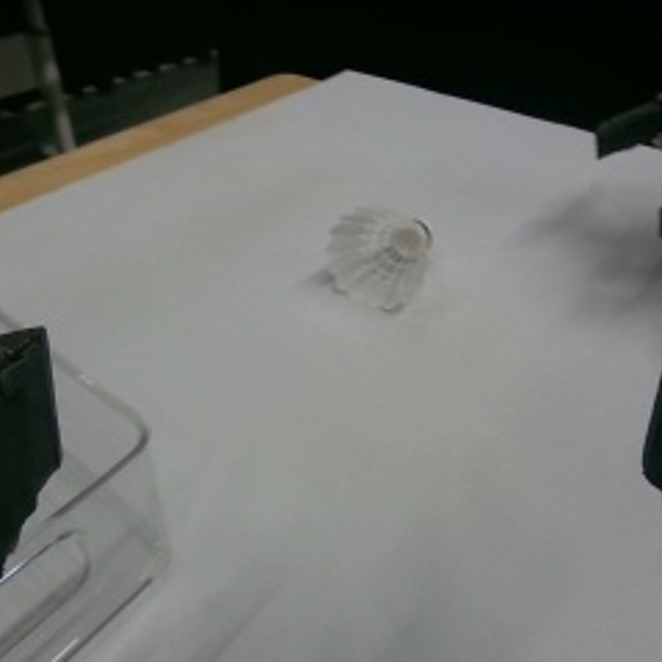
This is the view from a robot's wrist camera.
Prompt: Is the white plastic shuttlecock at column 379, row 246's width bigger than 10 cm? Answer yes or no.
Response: No

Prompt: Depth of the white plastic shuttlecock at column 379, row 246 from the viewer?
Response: 380 mm

